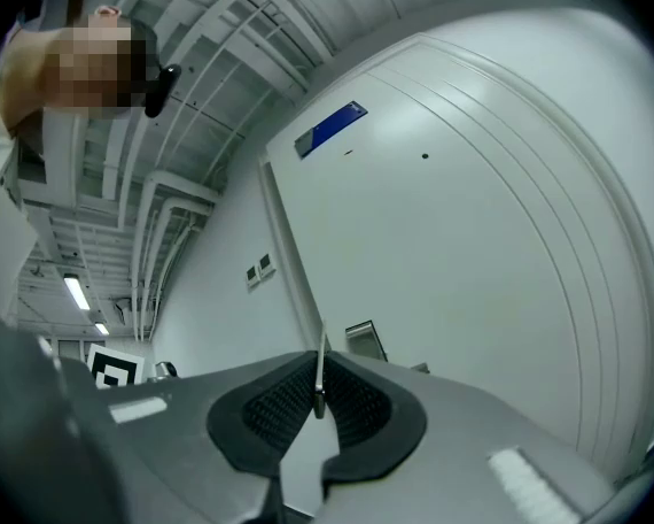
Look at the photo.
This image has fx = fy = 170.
[request] how much further is the spot at pixel (176, 198) than the spot at pixel (379, 283) from the cam
Roughly is fine.
[reply] About 522 millimetres.
[request] distance camera the spot seen at (319, 391)
Roughly is fine.
[reply] About 83 millimetres.
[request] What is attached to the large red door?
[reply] The large door is white rather than red, and a blue sign is attached to it.
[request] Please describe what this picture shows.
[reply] A gripper with black fingertips is positioned with a thin silver metal object between them in front of a large white door, in a room with exposed ceiling pipes and a person at the upper left.
[request] Which is closer to where the photo was taken from, the spot at pixel (202, 355) or the spot at pixel (327, 268)?
[reply] The spot at pixel (327, 268).
[request] In this picture, how far from the camera is the spot at pixel (204, 306)? Roughly is fine.
[reply] About 1018 millimetres.
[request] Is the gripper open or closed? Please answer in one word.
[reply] Closed
